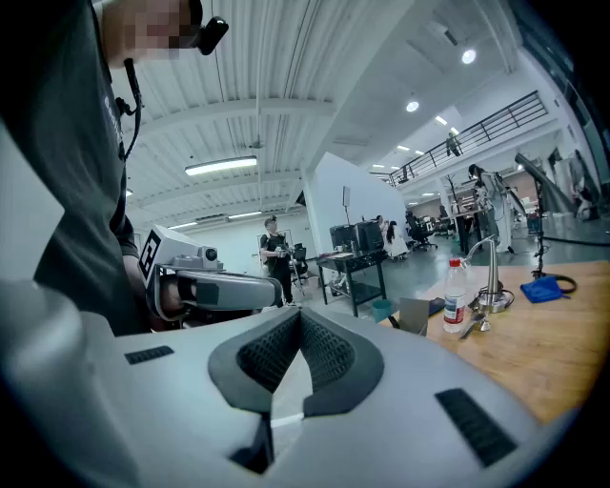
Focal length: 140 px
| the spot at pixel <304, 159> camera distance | 291.8 cm |
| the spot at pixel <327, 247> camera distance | 323.8 cm |
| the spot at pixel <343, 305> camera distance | 217.2 cm |
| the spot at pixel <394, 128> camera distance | 253.0 cm |
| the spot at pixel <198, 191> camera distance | 291.3 cm |
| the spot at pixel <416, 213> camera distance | 424.5 cm |
